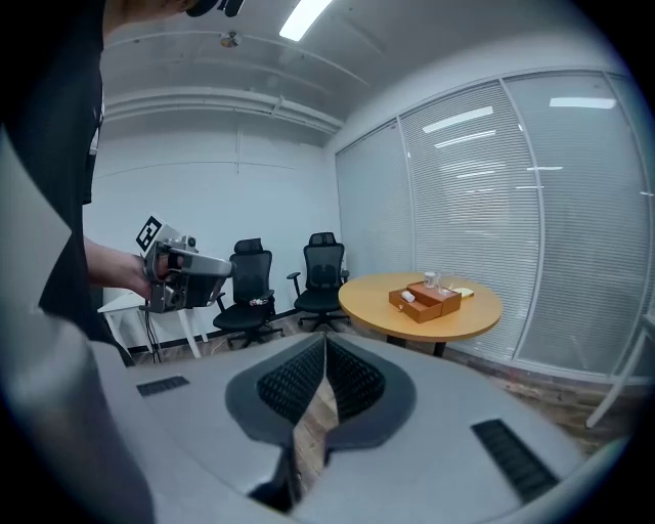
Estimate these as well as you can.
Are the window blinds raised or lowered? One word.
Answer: Lowered
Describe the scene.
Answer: A room with white walls and large glass panels with blinds has a round wooden table with a brown box on it. Two black office chairs stand near the wall. On the left, a person in dark clothing holds a gripper device with a square black-and-white marker.
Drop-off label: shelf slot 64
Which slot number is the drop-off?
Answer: The drop-off is shelf slot 64.
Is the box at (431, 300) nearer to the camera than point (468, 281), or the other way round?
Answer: box at (431, 300)
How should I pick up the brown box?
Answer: Hold it by its outer sides and keep it level so nothing on or in it tips out.
